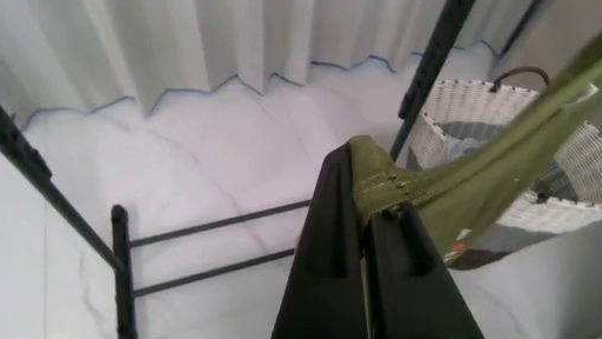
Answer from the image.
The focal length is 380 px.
what is distance of the point at (111, 48) to the camera
A: 256 cm
B: 117 cm
Answer: B
Is the point at (97, 193) further away from the camera than the point at (336, 51)?
A: No
B: Yes
Answer: A
how far is the point at (29, 34) from the point at (322, 126) in real life
A: 92 cm
B: 153 cm
Answer: A
